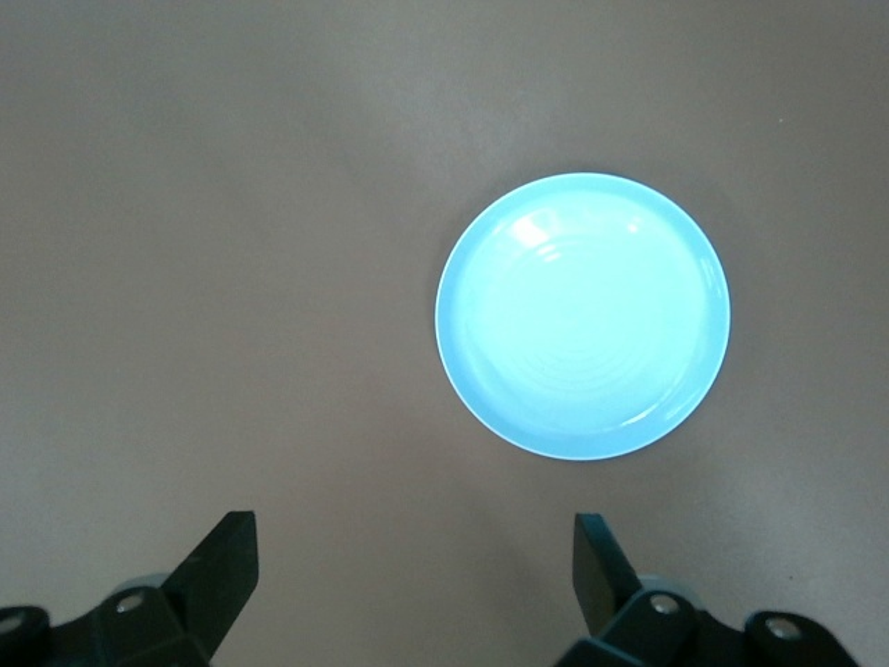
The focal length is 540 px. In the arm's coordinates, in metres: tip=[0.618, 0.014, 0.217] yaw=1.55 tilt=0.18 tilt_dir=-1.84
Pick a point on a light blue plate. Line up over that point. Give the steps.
Light blue plate: pixel (581, 306)
Going straight down, the gripper lands at: (485, 417)
Error right in the image ≈ 0.064 m
Error up in the image ≈ 0.074 m
Image right, in the arm's axes = (cos(yaw), sin(yaw)) = (cos(1.55), sin(1.55)) = (0.021, 1.000)
Image up, in the arm's axes = (-sin(yaw), cos(yaw)) = (-1.000, 0.021)
Move = error right × image right + error up × image up = 0.064 × (0.021, 1.000) + 0.074 × (-1.000, 0.021) = (-0.073, 0.066) m
New position = tip + move = (0.618, 0.014) + (-0.073, 0.066) = (0.545, 0.080) m
Length of the move = √((-0.073)² + 0.066²) = 0.098 m
Lined up before the move (within 0.02 m)? 0.098 ≥ 0.02, so no
